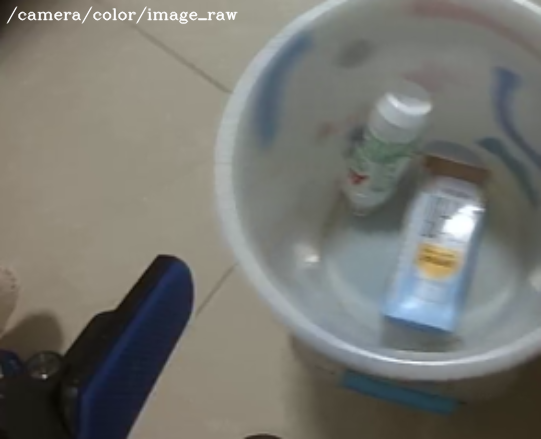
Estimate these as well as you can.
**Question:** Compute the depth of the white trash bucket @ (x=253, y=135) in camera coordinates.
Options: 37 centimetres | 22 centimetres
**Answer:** 22 centimetres

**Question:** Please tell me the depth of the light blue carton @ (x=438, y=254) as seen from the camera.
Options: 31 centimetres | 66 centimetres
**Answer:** 31 centimetres

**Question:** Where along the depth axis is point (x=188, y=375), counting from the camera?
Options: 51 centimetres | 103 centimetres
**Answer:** 51 centimetres

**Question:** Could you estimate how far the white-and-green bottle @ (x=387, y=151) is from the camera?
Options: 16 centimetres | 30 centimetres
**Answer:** 30 centimetres

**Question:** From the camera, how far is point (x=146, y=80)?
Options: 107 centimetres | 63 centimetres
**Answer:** 63 centimetres

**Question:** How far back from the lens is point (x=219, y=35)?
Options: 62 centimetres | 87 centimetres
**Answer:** 62 centimetres

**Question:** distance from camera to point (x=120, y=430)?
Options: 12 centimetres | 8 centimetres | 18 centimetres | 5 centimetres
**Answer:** 8 centimetres

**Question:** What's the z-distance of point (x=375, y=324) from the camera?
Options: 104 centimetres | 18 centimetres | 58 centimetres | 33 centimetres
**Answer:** 33 centimetres

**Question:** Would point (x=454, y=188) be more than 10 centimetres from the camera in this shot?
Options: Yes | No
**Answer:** Yes

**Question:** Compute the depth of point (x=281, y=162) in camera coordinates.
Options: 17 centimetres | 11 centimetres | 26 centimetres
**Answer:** 26 centimetres

